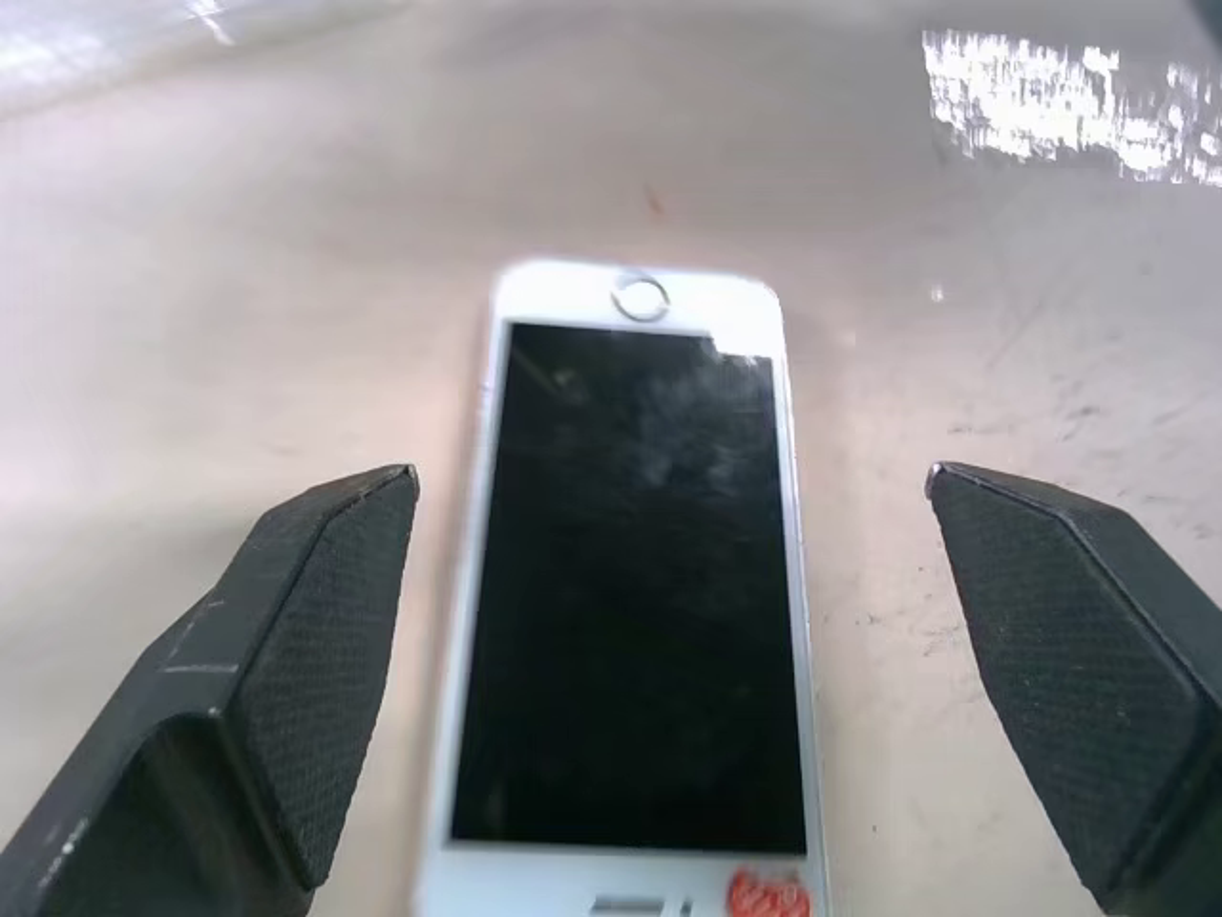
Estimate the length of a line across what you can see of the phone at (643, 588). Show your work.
True size ≈ 5.5 cm
Edge pixels: (453, 588), (804, 588)
Size in the image = 804 - 453 = 351 px
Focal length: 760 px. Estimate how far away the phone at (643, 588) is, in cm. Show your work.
Distance = focal length * true size / size in the image = 760 * 5.5 / 351 = 11.9 cm
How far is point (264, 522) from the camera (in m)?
0.075
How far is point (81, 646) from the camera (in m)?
0.116
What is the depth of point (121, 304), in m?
0.146
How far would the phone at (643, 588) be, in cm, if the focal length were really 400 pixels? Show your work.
Distance = focal length * true size / size in the image = 400 * 5.5 / 351 = 6.3 cm
